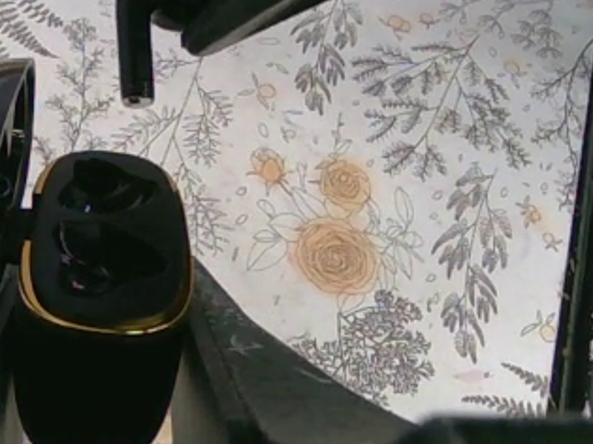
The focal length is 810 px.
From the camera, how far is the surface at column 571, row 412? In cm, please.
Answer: about 39.9 centimeters
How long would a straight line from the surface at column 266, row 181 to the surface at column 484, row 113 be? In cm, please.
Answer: about 13.6 centimeters
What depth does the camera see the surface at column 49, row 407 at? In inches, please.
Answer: about 4.0 inches
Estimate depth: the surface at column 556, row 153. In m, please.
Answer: about 0.471 meters
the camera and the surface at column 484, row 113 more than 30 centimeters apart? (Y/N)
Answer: Y
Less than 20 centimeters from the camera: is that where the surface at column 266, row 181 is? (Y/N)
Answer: N
